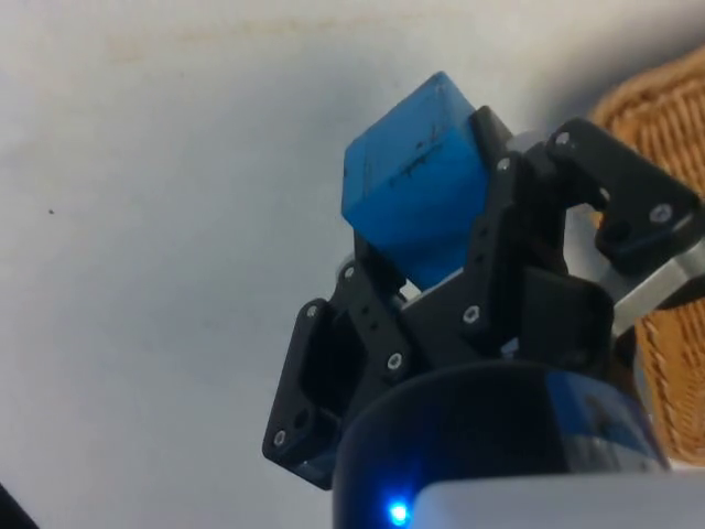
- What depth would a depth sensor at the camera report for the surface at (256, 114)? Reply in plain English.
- It's roughly 36.4 centimetres from the lens.
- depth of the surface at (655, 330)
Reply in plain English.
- Estimated at 41.0 centimetres.
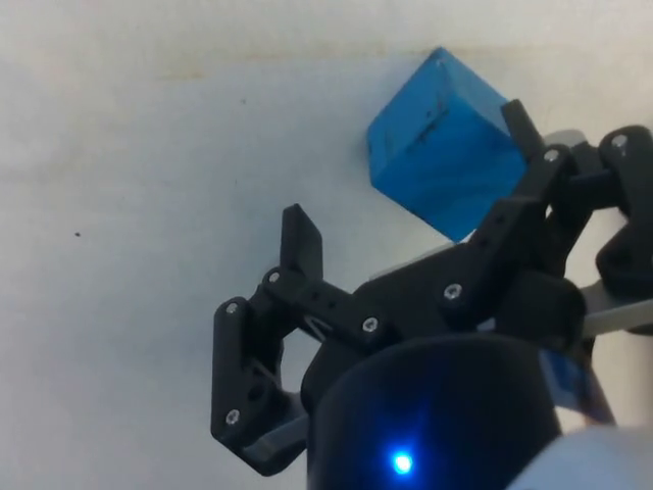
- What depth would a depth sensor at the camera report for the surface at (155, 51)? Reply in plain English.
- It's roughly 27.0 centimetres from the lens.
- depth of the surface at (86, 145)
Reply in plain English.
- Estimated at 30.2 centimetres.
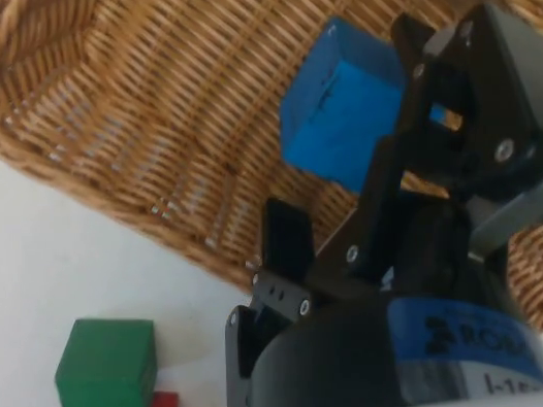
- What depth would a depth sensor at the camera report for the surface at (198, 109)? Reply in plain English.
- It's roughly 30.7 centimetres from the lens.
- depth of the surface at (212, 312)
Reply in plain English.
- Estimated at 40.7 centimetres.
